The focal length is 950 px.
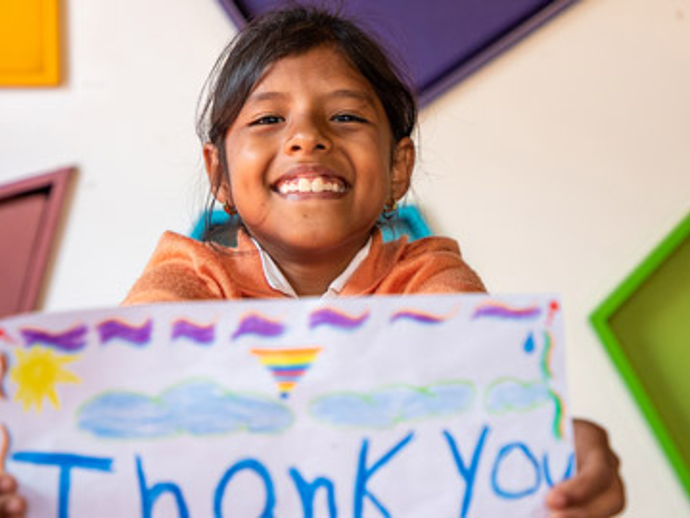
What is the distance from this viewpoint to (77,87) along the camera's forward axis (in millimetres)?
1428

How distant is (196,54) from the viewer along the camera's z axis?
4.68 ft

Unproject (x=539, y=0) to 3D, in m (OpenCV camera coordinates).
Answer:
(0.29, -0.39, 1.45)

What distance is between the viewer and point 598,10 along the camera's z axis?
1.48 metres

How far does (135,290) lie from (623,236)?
938 millimetres

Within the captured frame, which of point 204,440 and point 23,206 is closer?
point 204,440

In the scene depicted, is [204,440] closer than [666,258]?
Yes

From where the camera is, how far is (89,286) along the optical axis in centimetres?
142

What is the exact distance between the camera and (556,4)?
1456mm

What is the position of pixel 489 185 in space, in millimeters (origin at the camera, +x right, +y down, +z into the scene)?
(220, -112, 1460)

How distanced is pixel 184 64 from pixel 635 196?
72 centimetres

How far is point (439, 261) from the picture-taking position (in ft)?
2.60

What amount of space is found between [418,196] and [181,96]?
15.3 inches

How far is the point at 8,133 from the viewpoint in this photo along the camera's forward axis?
4.66 ft

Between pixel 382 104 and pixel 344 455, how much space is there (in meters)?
0.38

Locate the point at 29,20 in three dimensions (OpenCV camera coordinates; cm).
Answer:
(-48, -36, 142)

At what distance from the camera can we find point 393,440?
1.82ft

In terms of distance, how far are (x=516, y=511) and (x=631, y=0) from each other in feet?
3.72

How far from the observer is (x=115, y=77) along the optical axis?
4.69 feet

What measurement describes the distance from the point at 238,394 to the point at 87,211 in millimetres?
951
